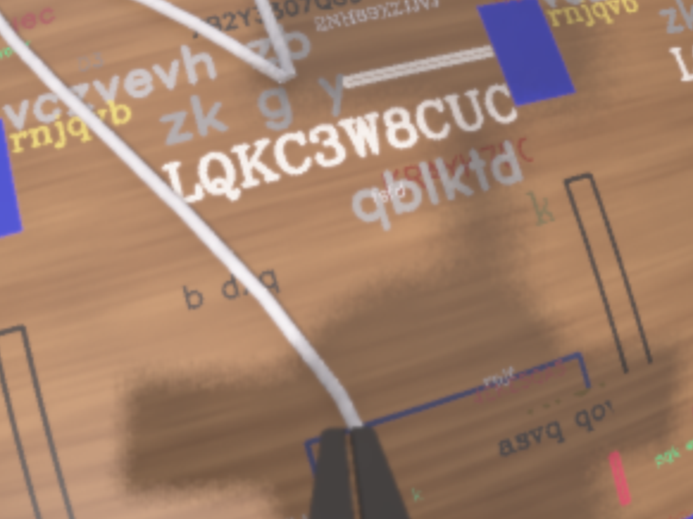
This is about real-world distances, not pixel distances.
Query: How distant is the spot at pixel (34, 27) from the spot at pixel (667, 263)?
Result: Estimated: 7.4 in.
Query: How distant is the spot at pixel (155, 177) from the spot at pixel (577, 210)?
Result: Estimated: 4.4 in.
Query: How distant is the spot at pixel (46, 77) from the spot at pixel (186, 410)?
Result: Estimated: 3.7 in.
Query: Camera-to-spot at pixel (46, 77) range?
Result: I'd estimate 7.4 in.
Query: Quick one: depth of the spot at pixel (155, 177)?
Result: 7.3 in, roughly.
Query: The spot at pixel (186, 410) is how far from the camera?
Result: About 7.1 in.
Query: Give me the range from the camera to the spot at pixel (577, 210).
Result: Close to 8.0 in.
